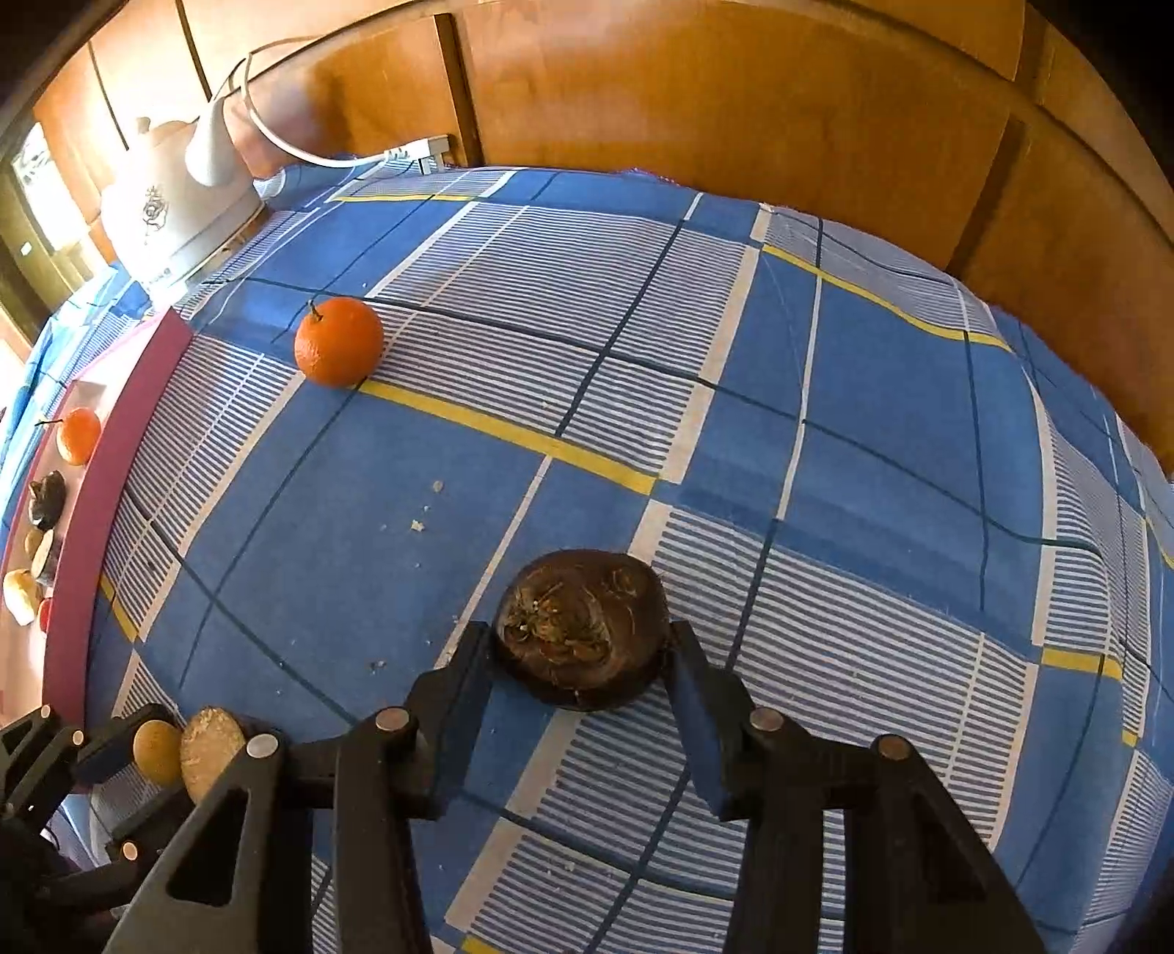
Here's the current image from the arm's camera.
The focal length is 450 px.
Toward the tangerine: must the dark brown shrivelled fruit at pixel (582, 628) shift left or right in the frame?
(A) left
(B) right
A
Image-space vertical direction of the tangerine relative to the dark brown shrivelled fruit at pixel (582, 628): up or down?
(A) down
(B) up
B
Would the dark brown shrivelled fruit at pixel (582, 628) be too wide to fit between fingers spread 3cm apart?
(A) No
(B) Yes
B
